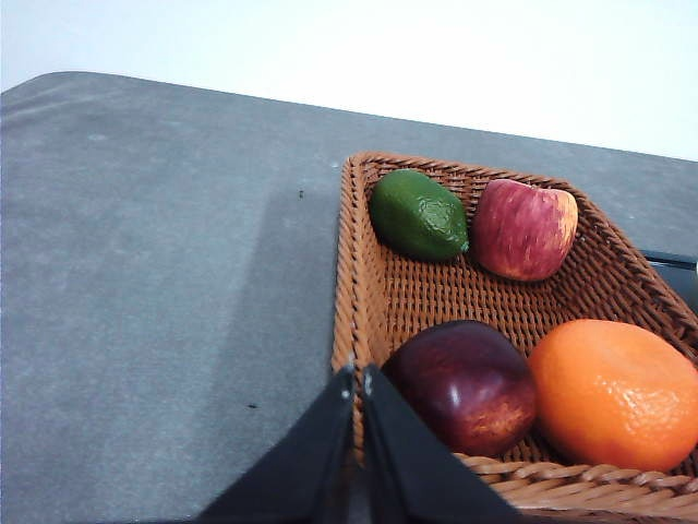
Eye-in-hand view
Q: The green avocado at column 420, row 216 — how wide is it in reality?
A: 5.7cm
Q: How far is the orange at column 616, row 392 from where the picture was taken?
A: 20.8cm
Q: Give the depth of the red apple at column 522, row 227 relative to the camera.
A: 33.2cm
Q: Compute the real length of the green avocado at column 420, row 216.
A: 8.3cm
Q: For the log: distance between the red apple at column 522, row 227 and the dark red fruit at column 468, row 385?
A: 16.5cm
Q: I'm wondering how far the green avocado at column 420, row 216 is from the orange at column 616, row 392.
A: 17.6cm
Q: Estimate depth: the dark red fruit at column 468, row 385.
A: 19.8cm
